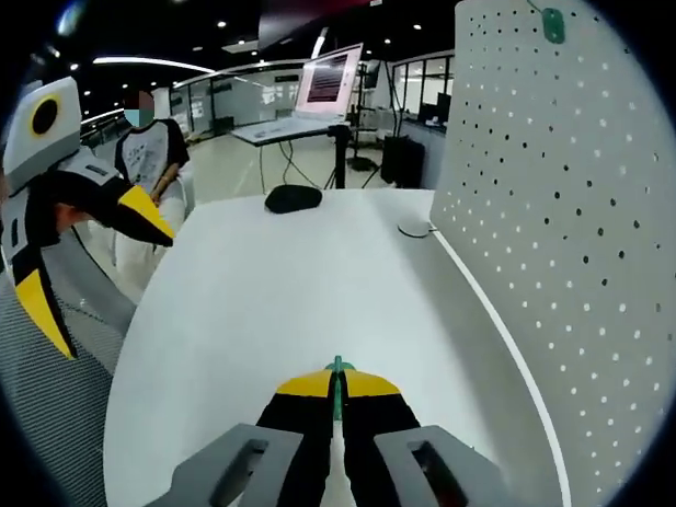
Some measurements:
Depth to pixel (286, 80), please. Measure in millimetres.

4335 millimetres

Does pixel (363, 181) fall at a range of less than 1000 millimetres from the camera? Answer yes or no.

no

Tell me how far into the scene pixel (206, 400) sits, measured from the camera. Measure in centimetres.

14.1 centimetres

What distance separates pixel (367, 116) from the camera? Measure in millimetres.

4056 millimetres

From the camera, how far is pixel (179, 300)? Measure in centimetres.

22.4 centimetres

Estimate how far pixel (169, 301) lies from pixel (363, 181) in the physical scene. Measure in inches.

107.6 inches

